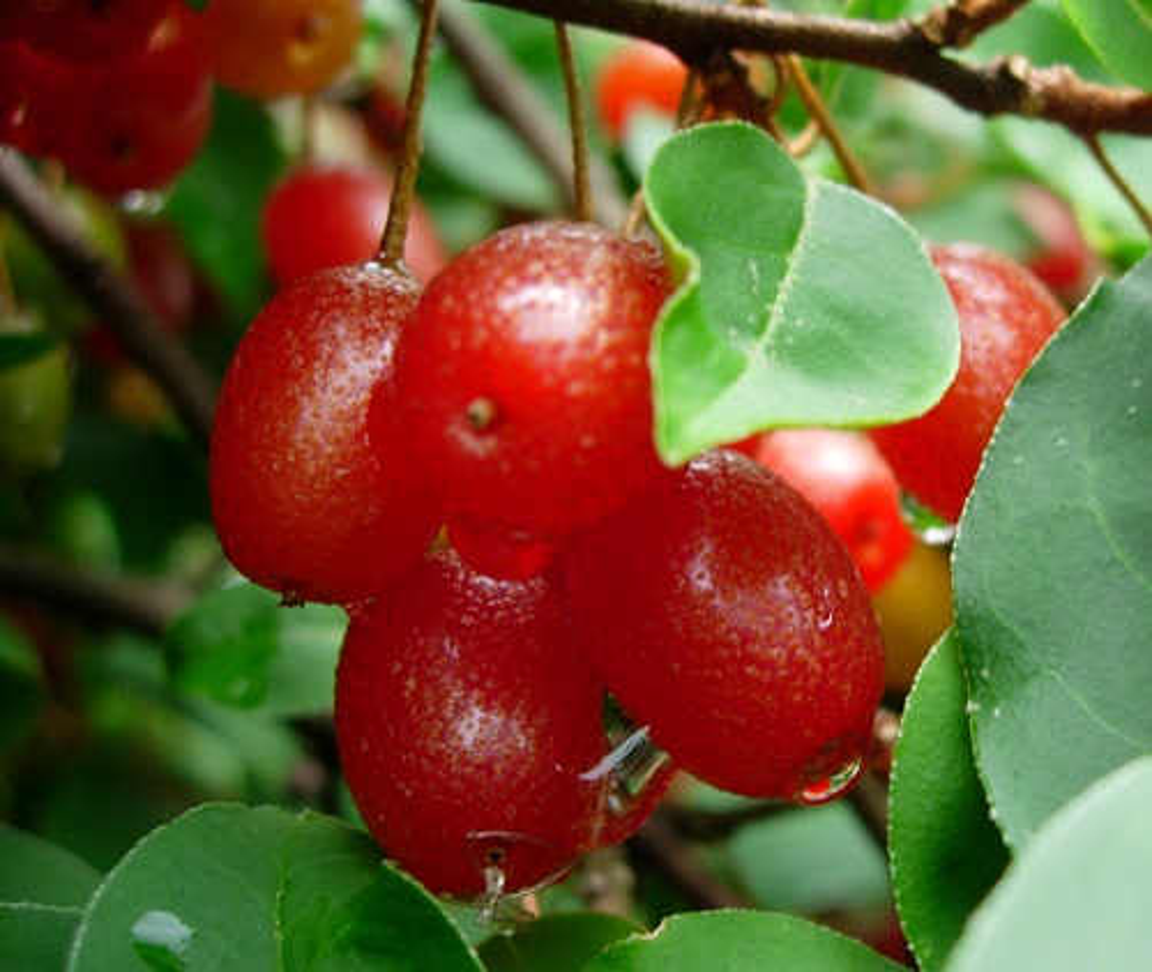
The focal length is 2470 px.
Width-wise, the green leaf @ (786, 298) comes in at 1.5 cm.
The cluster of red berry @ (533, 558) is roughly 3.0 cm across.
